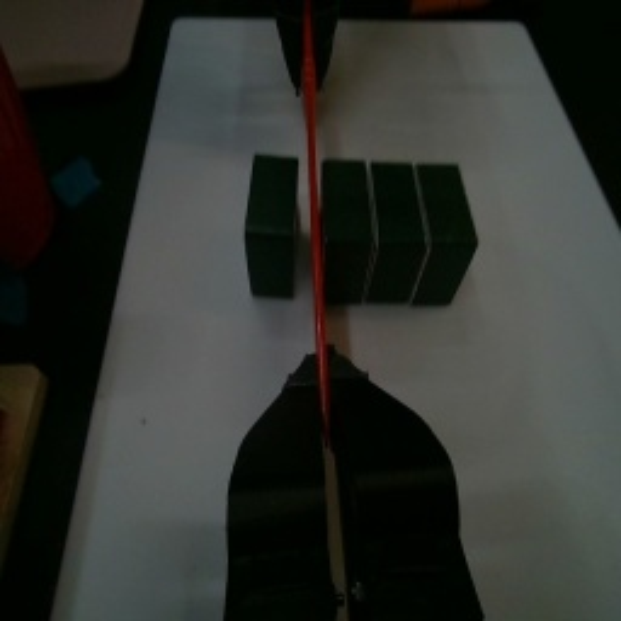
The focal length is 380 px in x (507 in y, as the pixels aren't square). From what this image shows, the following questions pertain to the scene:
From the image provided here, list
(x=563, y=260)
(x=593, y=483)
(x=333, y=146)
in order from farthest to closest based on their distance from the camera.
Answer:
(x=333, y=146), (x=563, y=260), (x=593, y=483)

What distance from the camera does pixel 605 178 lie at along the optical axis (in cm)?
22.0

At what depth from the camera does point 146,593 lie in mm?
128

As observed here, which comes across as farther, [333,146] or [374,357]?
[333,146]

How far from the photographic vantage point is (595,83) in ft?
0.86

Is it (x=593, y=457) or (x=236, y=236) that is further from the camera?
(x=236, y=236)

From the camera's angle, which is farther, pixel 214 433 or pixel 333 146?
pixel 333 146

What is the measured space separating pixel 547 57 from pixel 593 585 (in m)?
0.27

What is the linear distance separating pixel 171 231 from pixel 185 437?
88 millimetres

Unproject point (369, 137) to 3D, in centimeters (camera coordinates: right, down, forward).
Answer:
(3.6, -8.1, 23.2)

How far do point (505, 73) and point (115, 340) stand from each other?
28.3 cm

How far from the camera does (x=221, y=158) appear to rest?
0.730 ft

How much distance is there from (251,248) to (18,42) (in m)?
0.24

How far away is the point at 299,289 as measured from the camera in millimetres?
183

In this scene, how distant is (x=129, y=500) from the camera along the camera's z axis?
141 millimetres

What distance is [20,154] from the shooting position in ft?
0.55

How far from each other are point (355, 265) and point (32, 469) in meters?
0.14

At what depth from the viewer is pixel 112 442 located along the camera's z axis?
0.15m

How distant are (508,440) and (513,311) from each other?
0.05m

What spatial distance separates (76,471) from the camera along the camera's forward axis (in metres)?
0.15

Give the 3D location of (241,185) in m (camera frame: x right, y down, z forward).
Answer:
(-0.041, -0.054, 0.213)

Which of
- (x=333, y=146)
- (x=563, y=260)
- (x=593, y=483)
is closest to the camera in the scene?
(x=593, y=483)

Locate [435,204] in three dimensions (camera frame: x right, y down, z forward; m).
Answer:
(0.052, -0.034, 0.159)
